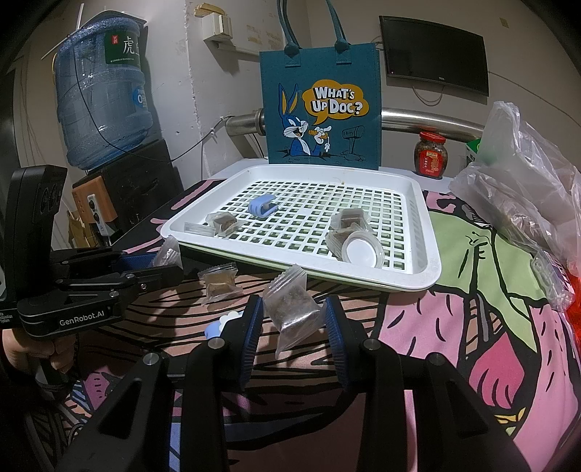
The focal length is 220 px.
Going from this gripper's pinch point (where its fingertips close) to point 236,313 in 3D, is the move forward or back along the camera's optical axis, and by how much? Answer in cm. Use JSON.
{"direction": "forward", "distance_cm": 2.7}

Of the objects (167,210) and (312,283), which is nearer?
(312,283)

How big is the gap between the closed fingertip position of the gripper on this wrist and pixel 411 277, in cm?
9.5

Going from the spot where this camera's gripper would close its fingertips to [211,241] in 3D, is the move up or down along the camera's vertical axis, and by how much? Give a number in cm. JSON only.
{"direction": "up", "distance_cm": 3.9}

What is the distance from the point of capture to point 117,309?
9.9cm

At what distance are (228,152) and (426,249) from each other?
60.6 cm

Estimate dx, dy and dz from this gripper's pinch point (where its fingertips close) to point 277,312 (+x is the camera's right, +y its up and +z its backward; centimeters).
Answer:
(-1.0, -0.4, 0.1)

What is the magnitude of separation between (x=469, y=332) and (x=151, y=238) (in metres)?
0.42

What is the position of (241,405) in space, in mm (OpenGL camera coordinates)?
(-34, -109, -119)

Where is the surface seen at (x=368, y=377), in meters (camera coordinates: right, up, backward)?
(0.026, -0.046, -0.064)

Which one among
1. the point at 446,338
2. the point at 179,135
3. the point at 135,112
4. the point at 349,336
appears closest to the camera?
the point at 349,336

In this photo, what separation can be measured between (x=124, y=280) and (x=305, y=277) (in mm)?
124

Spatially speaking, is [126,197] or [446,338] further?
[126,197]

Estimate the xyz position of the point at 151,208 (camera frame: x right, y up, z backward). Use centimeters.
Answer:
(-35.2, 8.9, -47.4)

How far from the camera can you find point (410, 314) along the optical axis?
0.538ft

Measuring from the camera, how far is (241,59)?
21.20 inches

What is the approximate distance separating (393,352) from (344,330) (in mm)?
24

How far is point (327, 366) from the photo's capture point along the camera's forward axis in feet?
0.46

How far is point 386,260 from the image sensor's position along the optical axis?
20.7cm

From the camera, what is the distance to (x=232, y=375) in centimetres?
6.5

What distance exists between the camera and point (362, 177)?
1.156ft

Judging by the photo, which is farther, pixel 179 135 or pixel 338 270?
pixel 179 135

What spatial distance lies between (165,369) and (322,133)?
0.48 meters

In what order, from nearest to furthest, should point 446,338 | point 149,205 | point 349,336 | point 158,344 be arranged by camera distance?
point 349,336 < point 446,338 < point 158,344 < point 149,205

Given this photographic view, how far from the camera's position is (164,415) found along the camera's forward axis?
0.156 ft

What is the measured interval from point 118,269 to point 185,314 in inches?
3.04

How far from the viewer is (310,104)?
1.348 ft
